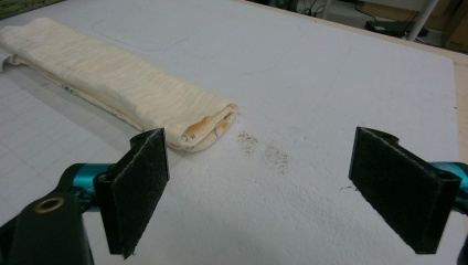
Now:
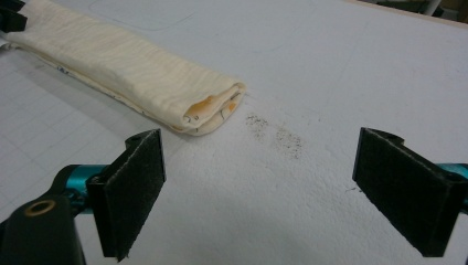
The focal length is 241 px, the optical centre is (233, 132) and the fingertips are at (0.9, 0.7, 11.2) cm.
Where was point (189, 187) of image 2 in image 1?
[184, 199]
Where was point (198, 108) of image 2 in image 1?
[195, 128]
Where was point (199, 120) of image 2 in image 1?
[195, 139]
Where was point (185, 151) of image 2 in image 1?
[182, 166]
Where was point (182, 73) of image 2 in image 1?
[180, 94]
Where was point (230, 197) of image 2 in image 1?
[221, 208]
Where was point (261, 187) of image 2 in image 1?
[250, 200]
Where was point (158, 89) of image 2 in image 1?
[158, 110]
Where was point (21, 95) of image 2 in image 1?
[28, 112]
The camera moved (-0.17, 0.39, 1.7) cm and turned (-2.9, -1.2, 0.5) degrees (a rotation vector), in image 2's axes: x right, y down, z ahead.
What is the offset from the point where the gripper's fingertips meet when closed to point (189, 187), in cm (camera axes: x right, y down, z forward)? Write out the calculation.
Match in image 1: (184, 199)
Lens distortion: small
Without the rotation = (184, 199) rotated by (2.9, 1.2, -0.5) degrees = (190, 186)
Shift in x = 190 − 189 = 1 px, too small to triangulate
Depth ≈ 15.2 cm
Right of the camera = (x − centre x) × depth ÷ focal length = (189 − 233) × 15.2 ÷ 241 = -2.8 cm
Down from the camera = (y − centre y) × depth ÷ focal length = (187 − 132) × 15.2 ÷ 241 = 3.5 cm
Offset = (right, down, depth) − fingertips = (-2.8, 3.5, 15.2) − (0.9, 0.7, 11.2) = (-3.7, 2.8, 4.0) cm
Is that point where the fingertips would close? no
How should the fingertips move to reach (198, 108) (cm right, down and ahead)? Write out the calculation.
Match in image 1: (195, 128)
Lens distortion: small
Without the rotation = (195, 128) rotated by (2.9, 1.2, -0.5) degrees = (200, 116)
Shift in y = 116 − 108 = 8 px, too small to triangulate
Depth ≈ 17.3 cm
Right of the camera = (x − centre x) × depth ÷ focal length = (198 − 233) × 17.3 ÷ 241 = -2.5 cm
Down from the camera = (y − centre y) × depth ÷ focal length = (108 − 132) × 17.3 ÷ 241 = -1.7 cm
Offset = (right, down, depth) − fingertips = (-2.5, -1.7, 17.3) − (0.9, 0.7, 11.2) = (-3.4, -2.4, 6.1) cm
Is that point where the fingertips would close? no
